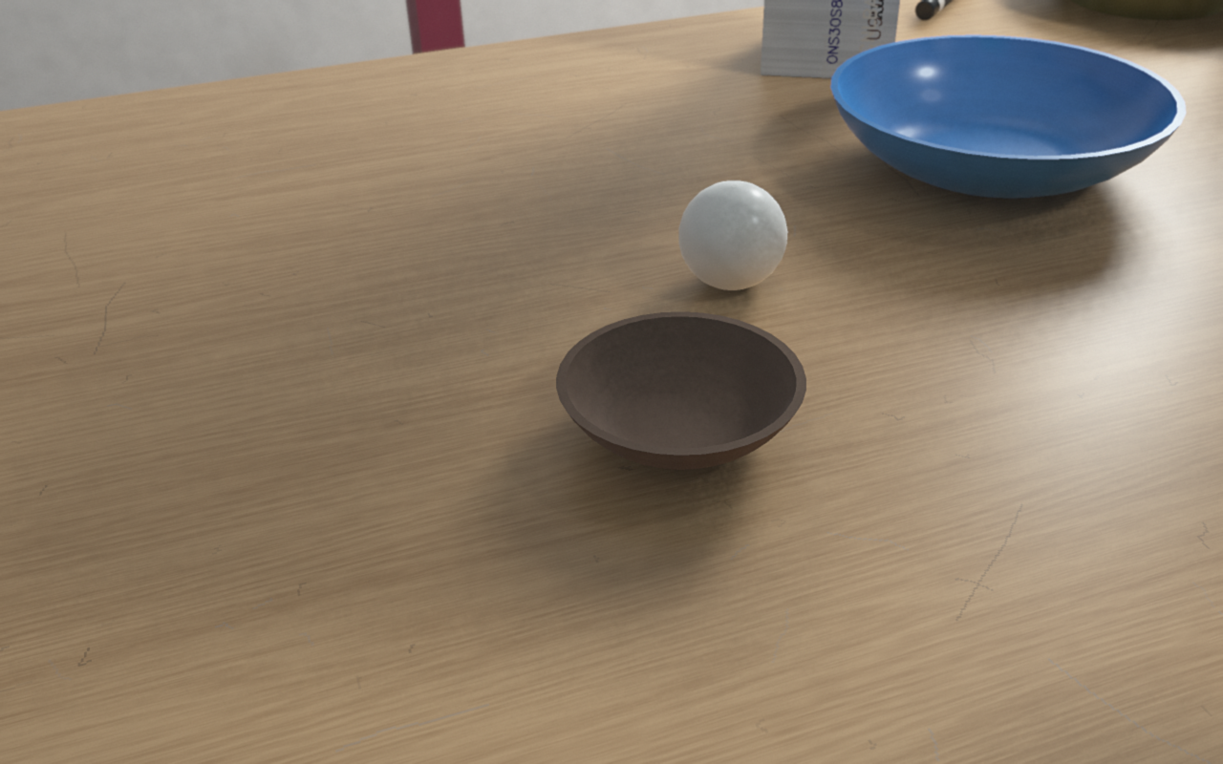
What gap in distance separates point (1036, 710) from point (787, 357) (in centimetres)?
12.8

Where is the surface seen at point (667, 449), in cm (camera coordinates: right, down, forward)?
(1.6, 1.9, 31.3)

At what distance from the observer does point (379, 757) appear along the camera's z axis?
256mm

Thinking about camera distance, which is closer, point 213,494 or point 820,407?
point 213,494

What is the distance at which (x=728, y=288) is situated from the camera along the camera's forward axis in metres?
0.412

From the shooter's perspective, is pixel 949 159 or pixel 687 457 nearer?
pixel 687 457

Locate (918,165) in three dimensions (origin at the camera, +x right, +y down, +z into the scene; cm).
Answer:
(12.4, -8.7, 45.4)

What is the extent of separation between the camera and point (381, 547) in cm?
31.3

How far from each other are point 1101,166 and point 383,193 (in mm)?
296

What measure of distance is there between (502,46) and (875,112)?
23.9cm

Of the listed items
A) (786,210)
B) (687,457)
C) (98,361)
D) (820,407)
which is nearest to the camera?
(687,457)

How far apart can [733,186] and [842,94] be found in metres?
0.130

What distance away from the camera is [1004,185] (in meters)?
0.445

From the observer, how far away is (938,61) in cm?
54.4

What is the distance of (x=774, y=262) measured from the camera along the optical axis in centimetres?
40.6

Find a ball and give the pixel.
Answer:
(733, 235)

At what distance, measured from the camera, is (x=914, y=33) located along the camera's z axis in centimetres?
65.5

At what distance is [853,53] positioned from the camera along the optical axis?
23.15 inches
